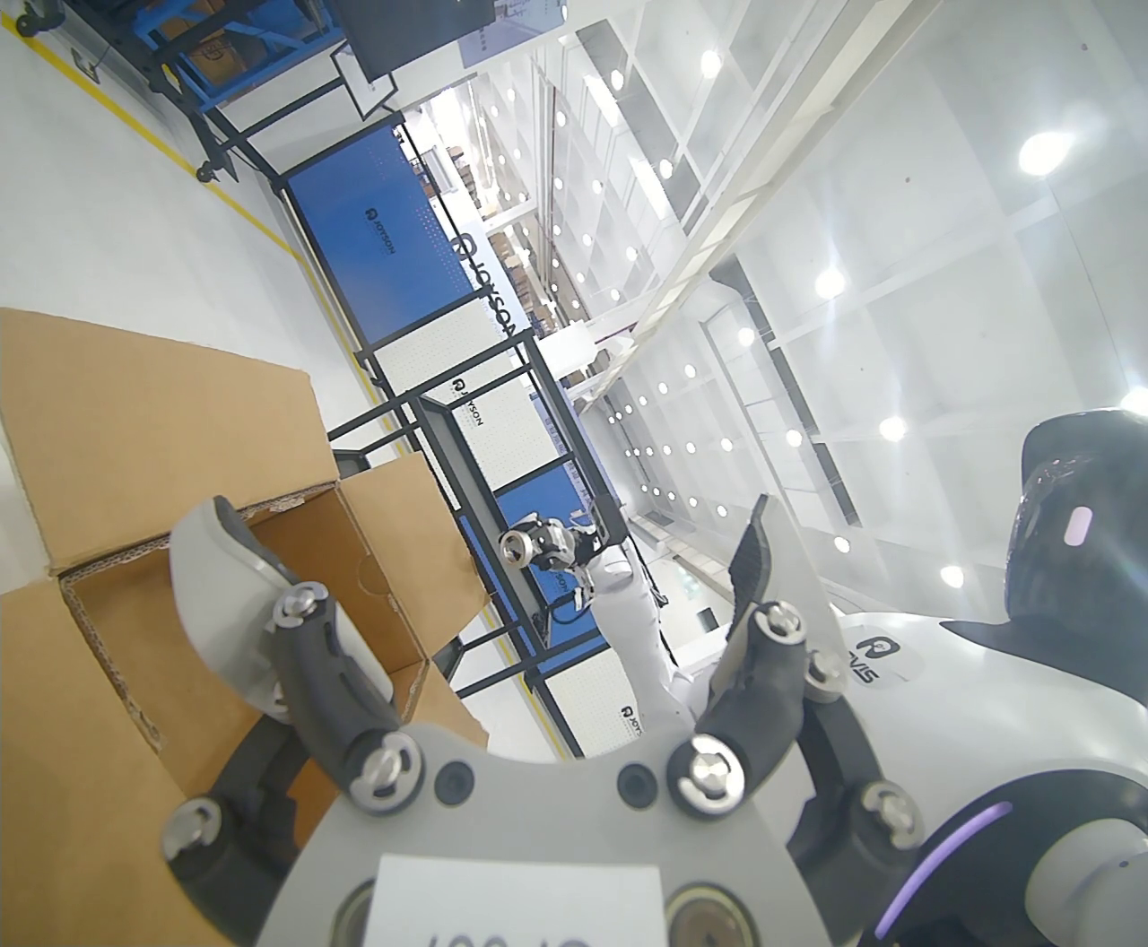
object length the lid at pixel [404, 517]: 8.9 inches
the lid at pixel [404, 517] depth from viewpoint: 20.3 inches
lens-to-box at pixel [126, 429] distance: 8.5 inches
